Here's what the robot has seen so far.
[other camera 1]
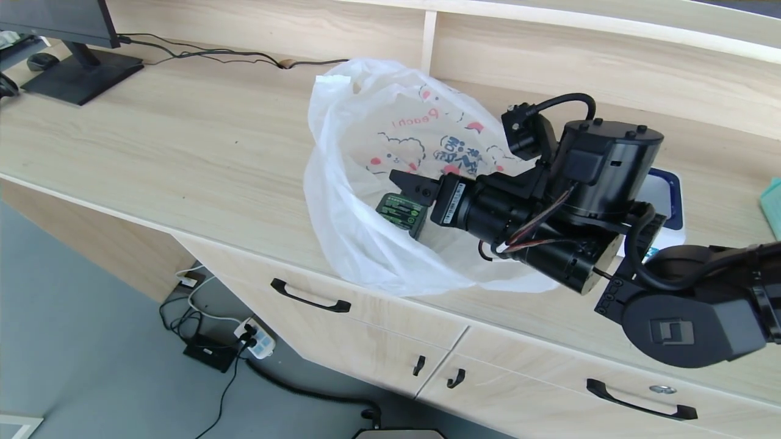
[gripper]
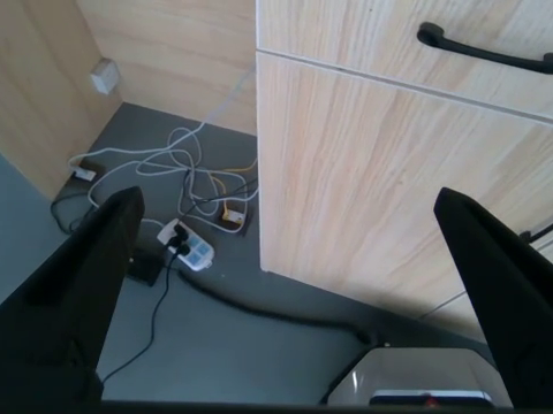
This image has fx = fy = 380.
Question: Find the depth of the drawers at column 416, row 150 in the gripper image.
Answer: 477 millimeters

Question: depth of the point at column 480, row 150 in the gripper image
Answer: 448 millimeters

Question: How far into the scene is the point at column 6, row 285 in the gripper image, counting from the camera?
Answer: 999 millimeters

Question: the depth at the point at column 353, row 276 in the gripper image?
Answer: 852 millimeters

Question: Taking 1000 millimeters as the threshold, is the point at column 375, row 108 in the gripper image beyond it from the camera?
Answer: nope

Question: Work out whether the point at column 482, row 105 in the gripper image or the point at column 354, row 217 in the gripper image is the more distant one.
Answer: the point at column 354, row 217 in the gripper image

